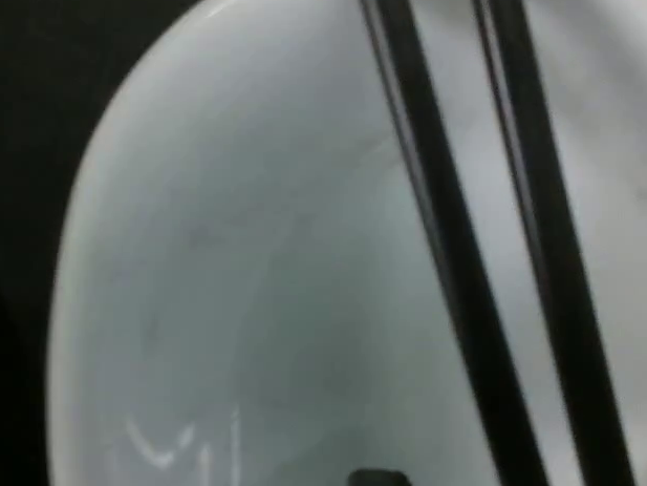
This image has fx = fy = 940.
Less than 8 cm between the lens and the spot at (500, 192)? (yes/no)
no
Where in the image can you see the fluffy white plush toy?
not in view
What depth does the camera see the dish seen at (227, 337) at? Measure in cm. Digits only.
13.3
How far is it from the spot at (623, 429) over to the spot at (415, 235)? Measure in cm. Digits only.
4.6
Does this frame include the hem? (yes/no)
no
